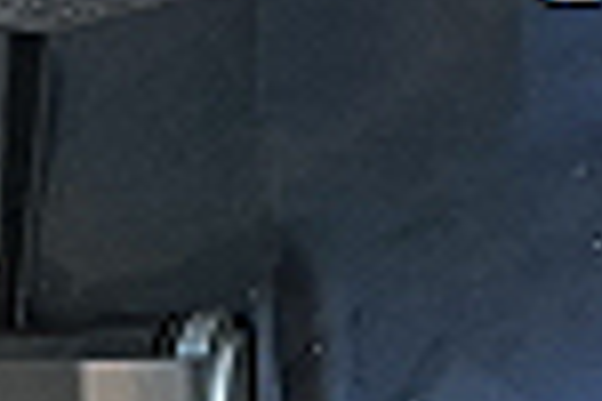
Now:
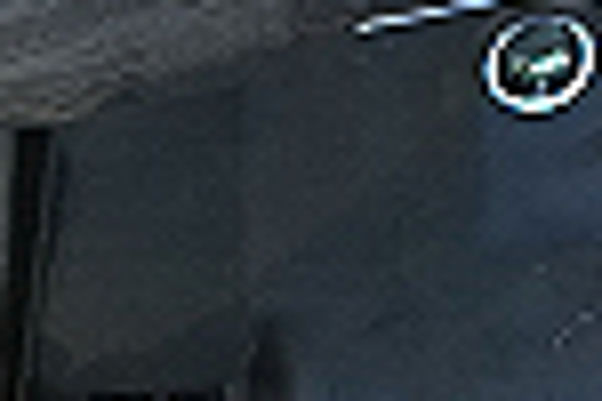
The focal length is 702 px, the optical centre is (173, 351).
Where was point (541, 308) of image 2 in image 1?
[580, 210]
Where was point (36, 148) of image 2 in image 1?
[31, 54]
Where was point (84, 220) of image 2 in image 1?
[84, 133]
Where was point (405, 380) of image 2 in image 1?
[436, 288]
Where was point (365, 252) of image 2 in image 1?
[393, 156]
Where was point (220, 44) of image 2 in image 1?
out of view
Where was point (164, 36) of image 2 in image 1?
out of view
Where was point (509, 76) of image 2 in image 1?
out of view
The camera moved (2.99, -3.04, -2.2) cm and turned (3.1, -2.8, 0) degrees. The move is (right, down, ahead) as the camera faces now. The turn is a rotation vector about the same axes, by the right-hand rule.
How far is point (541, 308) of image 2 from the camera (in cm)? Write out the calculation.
Match in image 1: (580, 210)
Lens distortion: small
With the camera's turn undone = (580, 210) rotated by (-3.1, 2.8, 0) degrees = (623, 245)
Parallax in x = 623 - 541 = 82 px
Pixels from centre = 623 - 173 = 450 px
Depth = (focal length × move right - pixels from centre × move ahead) / parallax = (702 × 2.99 - 450 × (-2.2)) / 82 = (2098.98 - (-990)) / 82 = 3088.98 / 82 = 37.7 cm
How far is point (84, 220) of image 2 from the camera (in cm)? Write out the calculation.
Match in image 1: (84, 133)
Lens distortion: small
With the camera's turn undone = (84, 133) rotated by (-3.1, 2.8, 0) degrees = (120, 175)
Parallax in y = 175 - 220 = -45 px
Pixels from centre = 175 - 351 = -176 px
Depth = (focal length × move down - pixels from centre × move ahead) / parallax = (702 × (-3.04) - (-176) × (-2.2)) / (-45) = (-2134.08 - 387.2) / (-45) = -2521.28 / (-45) = 56.0 cm
